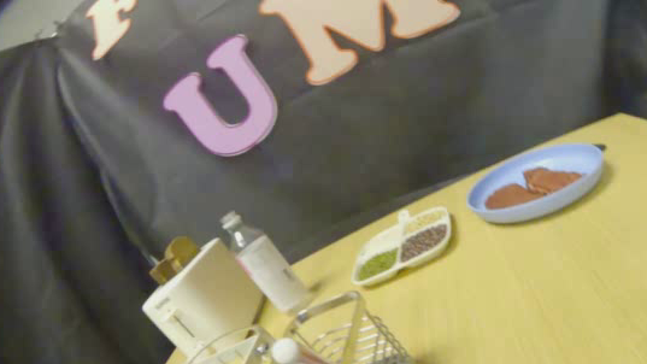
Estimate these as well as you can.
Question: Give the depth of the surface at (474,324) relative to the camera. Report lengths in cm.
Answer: 31.4

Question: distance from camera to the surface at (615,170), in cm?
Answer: 41.5

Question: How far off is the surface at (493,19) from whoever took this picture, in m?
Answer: 0.723

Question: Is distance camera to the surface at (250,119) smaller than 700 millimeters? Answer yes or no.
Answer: No.

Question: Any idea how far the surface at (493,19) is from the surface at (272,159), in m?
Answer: 0.615

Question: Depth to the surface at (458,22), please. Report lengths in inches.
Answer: 29.7

